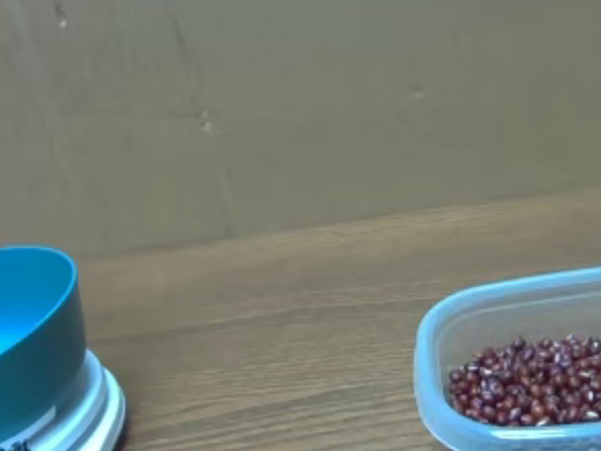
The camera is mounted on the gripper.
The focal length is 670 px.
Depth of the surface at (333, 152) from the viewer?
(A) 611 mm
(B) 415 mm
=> A
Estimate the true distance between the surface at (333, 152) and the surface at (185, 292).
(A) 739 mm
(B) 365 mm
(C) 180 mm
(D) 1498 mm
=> C
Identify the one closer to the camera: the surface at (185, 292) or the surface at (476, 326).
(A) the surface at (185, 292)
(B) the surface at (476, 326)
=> B
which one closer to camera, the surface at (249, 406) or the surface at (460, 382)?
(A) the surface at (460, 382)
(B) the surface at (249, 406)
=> A
